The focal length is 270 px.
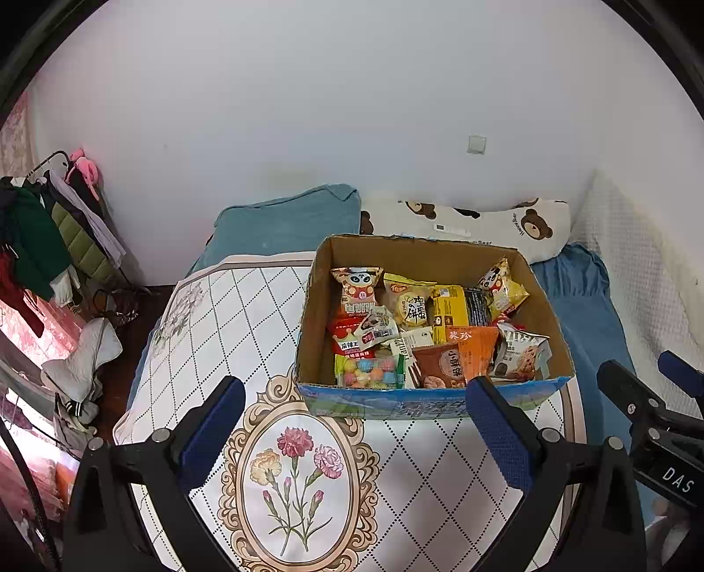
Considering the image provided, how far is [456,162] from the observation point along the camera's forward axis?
1006 mm

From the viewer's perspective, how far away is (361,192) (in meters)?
1.158

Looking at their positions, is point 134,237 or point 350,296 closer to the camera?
point 350,296

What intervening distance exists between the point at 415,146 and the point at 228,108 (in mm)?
822

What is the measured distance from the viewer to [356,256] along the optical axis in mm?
432

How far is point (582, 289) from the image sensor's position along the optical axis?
0.857 metres

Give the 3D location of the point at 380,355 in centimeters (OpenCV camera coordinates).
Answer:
(3.7, 8.2, 38.0)

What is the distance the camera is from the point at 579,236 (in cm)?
102.3

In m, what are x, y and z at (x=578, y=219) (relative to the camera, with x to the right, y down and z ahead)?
(1.187, -0.415, 1.022)

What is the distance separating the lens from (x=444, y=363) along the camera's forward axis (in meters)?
0.326

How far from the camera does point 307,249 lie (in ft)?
3.504

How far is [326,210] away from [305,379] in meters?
0.953

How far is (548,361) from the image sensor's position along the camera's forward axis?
0.299 metres

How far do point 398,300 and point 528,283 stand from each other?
21.8 cm

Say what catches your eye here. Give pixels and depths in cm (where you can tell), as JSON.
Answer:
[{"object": "cookie bag", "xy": [522, 357], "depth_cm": 30.9}, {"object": "clothes rack", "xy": [49, 228]}, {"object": "open cardboard box", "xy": [423, 257], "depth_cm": 42.4}, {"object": "yellow biscuit bag", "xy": [409, 303], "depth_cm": 39.5}, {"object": "teal pillow", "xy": [291, 219], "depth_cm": 112.8}, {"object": "panda packet", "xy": [357, 285], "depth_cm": 41.2}]

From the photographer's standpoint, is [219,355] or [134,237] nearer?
[219,355]

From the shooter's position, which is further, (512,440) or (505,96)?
(505,96)

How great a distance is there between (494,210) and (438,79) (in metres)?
0.666
